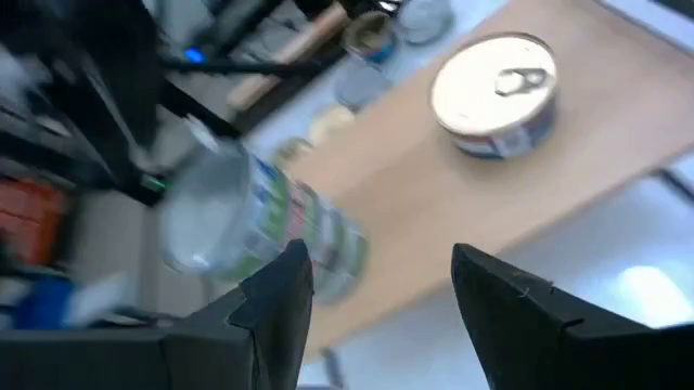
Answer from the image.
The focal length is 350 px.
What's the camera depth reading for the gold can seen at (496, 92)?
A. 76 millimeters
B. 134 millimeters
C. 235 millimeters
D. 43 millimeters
C

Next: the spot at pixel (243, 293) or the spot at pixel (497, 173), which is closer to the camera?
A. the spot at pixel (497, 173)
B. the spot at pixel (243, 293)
B

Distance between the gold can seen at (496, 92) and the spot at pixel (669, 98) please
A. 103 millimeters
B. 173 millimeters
A

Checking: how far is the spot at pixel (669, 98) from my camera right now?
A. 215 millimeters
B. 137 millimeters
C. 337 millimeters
A

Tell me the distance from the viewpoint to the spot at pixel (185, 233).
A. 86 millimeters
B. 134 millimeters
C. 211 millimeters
C

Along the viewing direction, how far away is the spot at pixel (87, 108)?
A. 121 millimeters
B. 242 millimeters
B

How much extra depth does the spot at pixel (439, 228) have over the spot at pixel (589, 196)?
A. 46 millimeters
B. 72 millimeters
A

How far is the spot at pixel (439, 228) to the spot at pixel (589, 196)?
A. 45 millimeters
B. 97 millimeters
B

